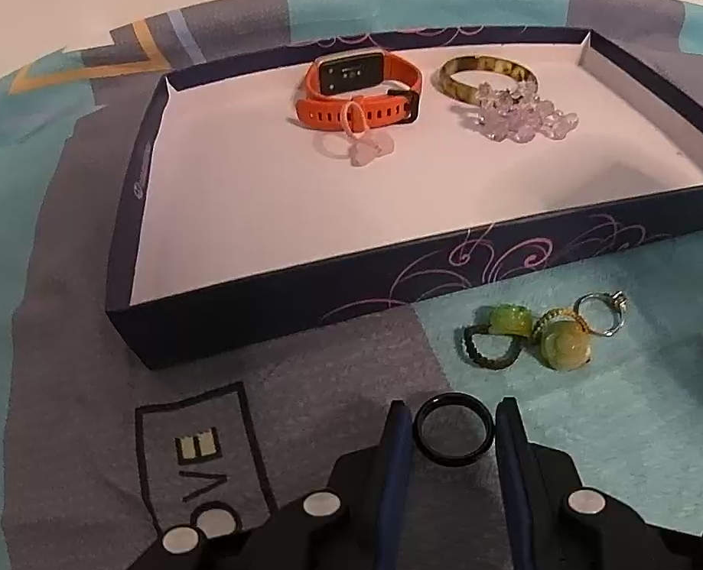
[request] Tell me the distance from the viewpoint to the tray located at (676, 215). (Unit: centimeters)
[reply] 16.3cm
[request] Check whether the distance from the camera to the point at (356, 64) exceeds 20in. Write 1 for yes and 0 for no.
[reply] 0
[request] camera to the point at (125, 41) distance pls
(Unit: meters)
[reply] 0.302m
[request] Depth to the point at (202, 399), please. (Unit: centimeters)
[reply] 14.5cm
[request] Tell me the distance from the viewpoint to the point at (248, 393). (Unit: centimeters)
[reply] 14.6cm
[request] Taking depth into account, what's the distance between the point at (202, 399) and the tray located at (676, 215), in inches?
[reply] 7.8in
